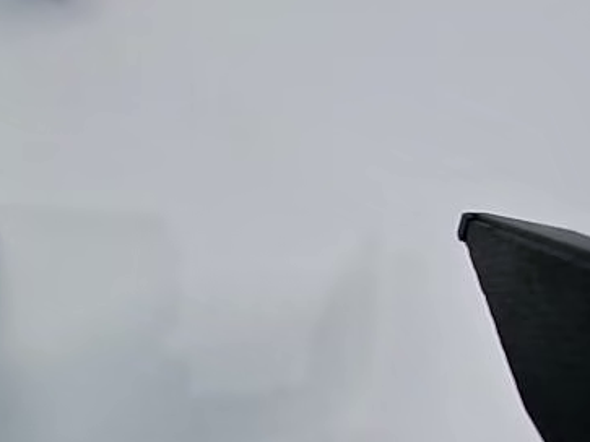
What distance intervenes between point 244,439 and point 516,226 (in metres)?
0.09

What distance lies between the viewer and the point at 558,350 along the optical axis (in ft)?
0.26

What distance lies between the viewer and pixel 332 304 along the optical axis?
128 millimetres

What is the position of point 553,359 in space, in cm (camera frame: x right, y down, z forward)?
(3.8, 2.0, 8.0)

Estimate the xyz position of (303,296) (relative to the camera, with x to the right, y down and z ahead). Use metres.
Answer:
(0.002, 0.018, 0.124)

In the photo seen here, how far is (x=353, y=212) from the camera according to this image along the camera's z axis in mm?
123

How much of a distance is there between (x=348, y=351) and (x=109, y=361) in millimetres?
60

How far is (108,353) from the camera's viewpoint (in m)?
0.11

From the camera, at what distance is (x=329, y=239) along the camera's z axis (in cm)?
12.2

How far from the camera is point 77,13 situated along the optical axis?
0.09 m

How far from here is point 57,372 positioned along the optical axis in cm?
10.6

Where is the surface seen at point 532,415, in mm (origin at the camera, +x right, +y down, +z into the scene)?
(37, 31, 86)

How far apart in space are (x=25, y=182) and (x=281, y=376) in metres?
0.08

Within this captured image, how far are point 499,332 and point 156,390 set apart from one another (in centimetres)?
7.4

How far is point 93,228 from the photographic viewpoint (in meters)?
0.10

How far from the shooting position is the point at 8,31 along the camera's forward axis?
9.0cm

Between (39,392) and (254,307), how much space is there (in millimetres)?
52

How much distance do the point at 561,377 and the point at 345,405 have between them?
0.07 meters
